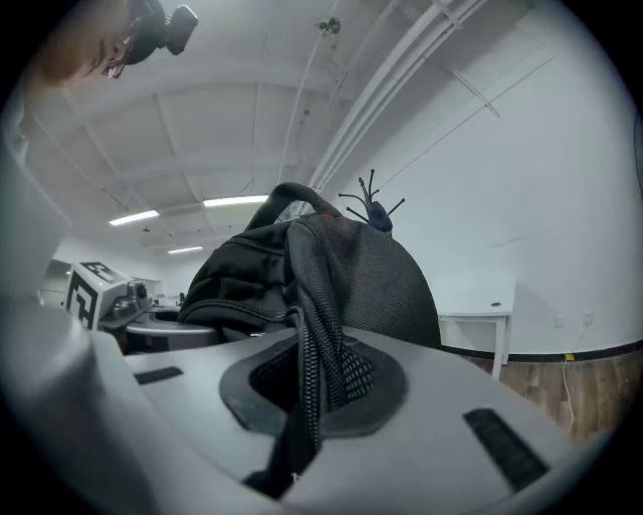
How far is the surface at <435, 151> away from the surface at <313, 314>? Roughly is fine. 179 cm
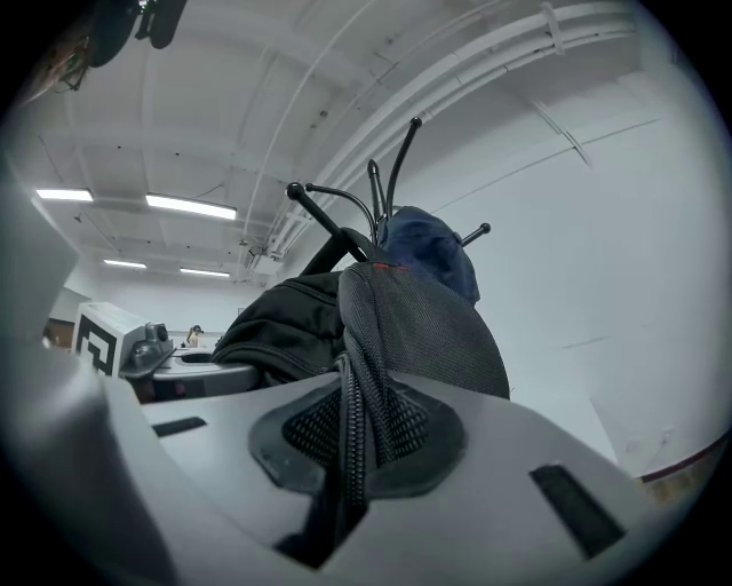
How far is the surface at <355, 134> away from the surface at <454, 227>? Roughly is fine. 104 cm
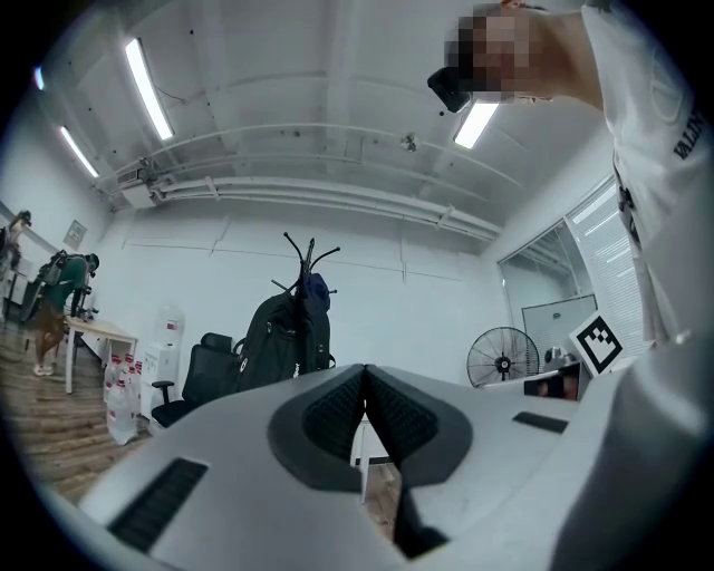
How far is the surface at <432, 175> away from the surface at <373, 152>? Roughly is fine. 91 cm
